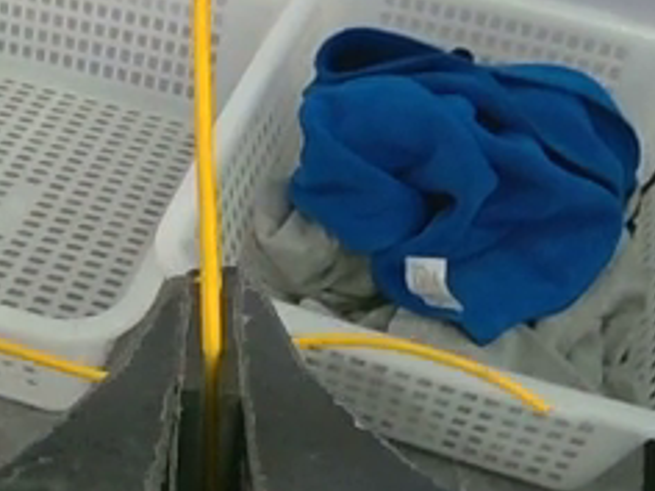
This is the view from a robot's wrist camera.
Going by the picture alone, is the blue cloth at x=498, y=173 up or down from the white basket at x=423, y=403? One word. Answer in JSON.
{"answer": "up"}
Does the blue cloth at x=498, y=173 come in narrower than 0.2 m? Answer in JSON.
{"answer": true}
